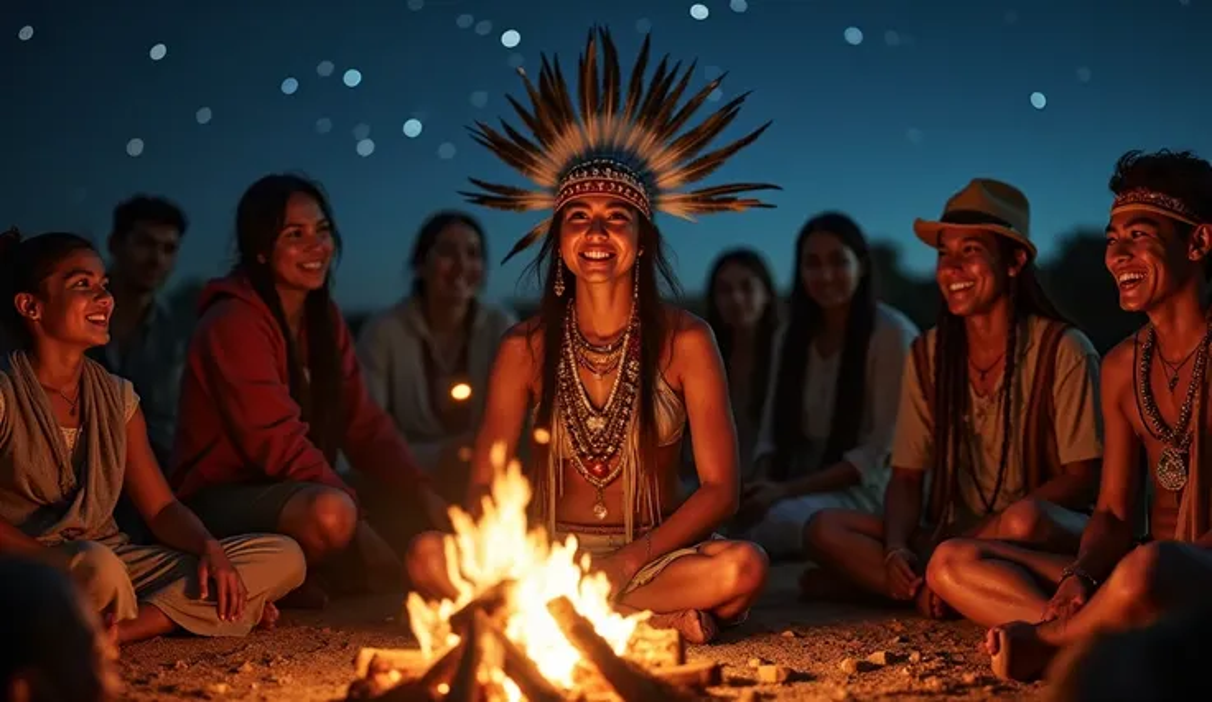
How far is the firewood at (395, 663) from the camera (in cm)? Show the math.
Endpoints: (353, 665), (428, 665)
Real size ≈ 21.0 cm
Apparent size = 428 − 353 = 75 px
Focal length ≈ 1380 px
Distance from the camera = focal length × real size / apparent size = 1380 × 21.0 / 75 = 386.4 cm
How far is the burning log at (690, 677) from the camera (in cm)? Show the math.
Endpoints: (651, 672), (721, 666)
Real size ≈ 19.9 cm
Apparent size = √((721 − 651)² + (672 − 666)²) = 70 px
Distance from the camera = focal length × real size / apparent size = 1380 × 19.9 / 70 = 392.3 cm
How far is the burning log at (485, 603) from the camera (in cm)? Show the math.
Endpoints: (450, 625), (513, 582)
Real size ≈ 20.4 cm
Apparent size = √((513 − 450)² + (625 − 582)²) = 76 px
Distance from the camera = focal length × real size / apparent size = 1380 × 20.4 / 76 = 370.4 cm
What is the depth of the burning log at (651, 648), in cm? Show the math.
Endpoints: (626, 648), (686, 647)
Real size ≈ 17.7 cm
Apparent size = √((686 − 626)² + (648 − 647)²) = 60 px
Distance from the camera = focal length × real size / apparent size = 1380 × 17.7 / 60 = 407.1 cm
